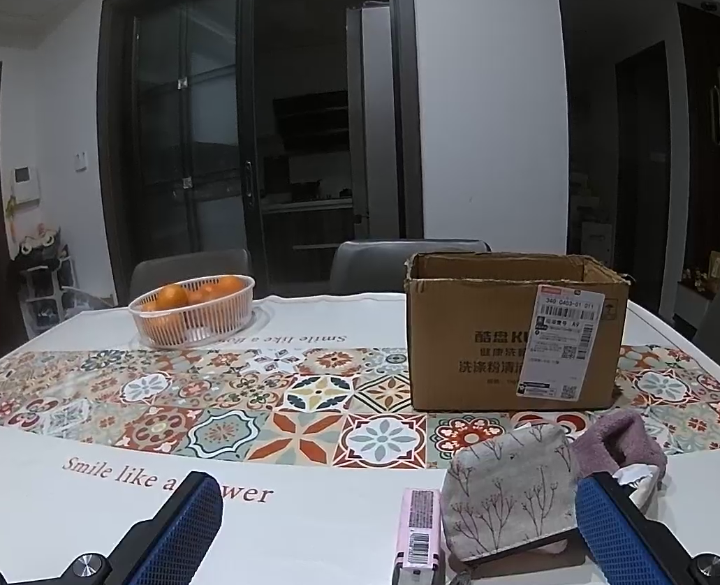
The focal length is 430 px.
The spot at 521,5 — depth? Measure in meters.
1.365 meters
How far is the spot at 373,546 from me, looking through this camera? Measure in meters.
0.278 meters
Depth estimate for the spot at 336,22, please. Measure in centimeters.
270.8 centimeters
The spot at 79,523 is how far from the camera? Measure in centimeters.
29.6 centimeters
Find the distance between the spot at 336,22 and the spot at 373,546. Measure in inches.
128.8 inches
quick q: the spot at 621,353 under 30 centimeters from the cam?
no
